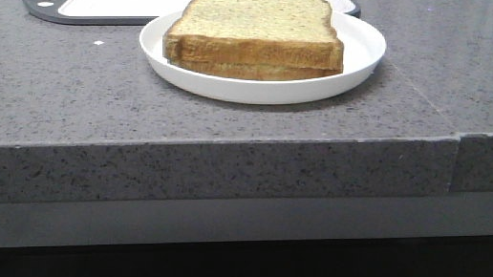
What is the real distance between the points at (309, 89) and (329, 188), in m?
0.060
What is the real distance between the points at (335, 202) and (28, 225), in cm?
20.0
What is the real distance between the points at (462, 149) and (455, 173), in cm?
1.6
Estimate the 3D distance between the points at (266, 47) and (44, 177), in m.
0.153
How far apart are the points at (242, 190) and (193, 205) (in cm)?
4.4
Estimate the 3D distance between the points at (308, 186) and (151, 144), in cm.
9.4
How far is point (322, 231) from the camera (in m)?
0.315
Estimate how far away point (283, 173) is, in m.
0.270
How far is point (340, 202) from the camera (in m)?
0.306
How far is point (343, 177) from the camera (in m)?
0.272
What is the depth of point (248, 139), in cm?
26.4
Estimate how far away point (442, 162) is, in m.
0.270
